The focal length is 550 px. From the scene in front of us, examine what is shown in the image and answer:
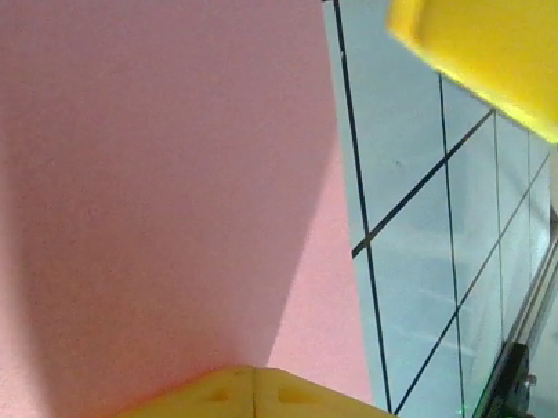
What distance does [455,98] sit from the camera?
0.314m

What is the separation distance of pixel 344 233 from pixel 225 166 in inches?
3.04

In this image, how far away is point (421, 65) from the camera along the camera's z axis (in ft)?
0.883

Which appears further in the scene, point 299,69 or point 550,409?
point 550,409

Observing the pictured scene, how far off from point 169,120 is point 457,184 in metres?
0.234

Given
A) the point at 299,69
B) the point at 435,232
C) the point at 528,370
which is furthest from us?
the point at 528,370

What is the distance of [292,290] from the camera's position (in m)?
0.188

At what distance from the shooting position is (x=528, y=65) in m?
0.099

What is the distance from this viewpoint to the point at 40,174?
10.8 centimetres

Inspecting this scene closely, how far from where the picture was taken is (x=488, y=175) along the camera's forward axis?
1.258 ft

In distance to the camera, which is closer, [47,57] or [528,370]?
[47,57]

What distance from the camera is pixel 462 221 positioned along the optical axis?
0.341 m

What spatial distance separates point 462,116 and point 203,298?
23.0cm

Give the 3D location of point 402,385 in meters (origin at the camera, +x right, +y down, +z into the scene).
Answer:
(0.062, 0.089, 0.282)

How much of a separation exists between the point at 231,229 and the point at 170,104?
0.043m

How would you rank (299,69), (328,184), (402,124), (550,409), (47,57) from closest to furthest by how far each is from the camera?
1. (47,57)
2. (299,69)
3. (328,184)
4. (402,124)
5. (550,409)

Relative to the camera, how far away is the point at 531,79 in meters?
0.099

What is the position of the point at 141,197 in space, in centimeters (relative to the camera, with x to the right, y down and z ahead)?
(-3.3, -0.3, 13.1)

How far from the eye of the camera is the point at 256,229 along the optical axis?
0.169 m

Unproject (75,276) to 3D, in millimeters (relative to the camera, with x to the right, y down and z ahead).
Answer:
(-45, 15, 117)

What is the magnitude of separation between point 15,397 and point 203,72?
3.54 inches

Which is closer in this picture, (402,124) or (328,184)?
(328,184)

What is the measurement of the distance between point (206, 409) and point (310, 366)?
0.130 metres
